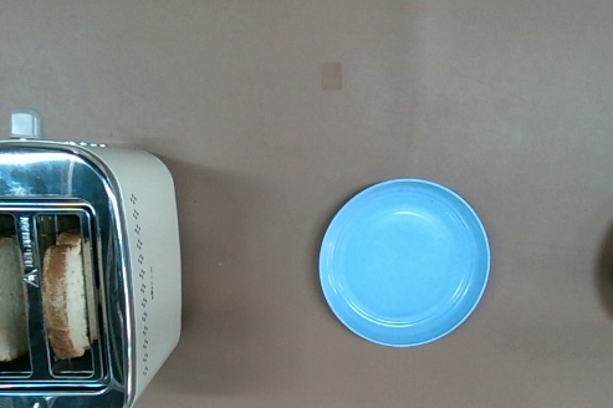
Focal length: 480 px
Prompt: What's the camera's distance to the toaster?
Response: approx. 374 millimeters

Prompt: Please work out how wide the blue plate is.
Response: approx. 198 millimeters

